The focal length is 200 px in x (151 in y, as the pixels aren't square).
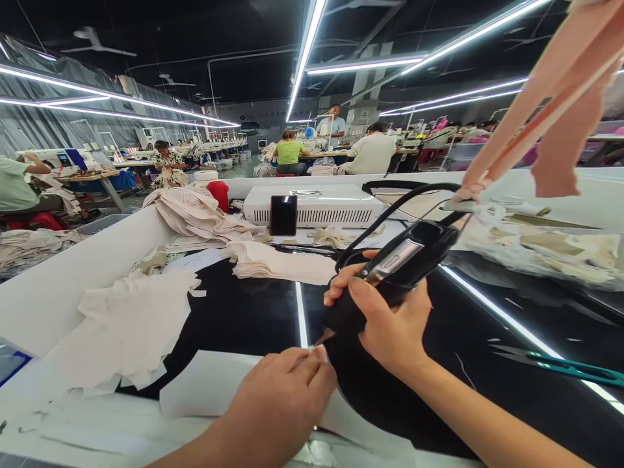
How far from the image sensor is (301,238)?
1.967ft

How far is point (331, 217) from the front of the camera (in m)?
0.677

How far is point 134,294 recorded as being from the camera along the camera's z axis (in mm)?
287

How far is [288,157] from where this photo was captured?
2.786 m

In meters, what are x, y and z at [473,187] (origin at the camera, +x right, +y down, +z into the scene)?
(0.090, -0.037, 0.158)

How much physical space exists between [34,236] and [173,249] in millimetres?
1366

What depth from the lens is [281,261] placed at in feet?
1.341

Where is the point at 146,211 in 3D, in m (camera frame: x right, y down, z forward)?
(-0.439, -0.084, 0.439)

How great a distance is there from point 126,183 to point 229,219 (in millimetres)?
2731

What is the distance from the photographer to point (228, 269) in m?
0.452

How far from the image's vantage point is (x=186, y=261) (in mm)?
416

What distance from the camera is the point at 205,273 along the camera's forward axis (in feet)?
1.400

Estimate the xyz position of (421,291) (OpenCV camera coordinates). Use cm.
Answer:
(9.0, 6.8, 22.1)

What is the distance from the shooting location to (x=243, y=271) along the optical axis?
1.220ft

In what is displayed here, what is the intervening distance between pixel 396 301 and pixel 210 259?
0.380 m

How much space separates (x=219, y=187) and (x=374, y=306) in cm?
63.7
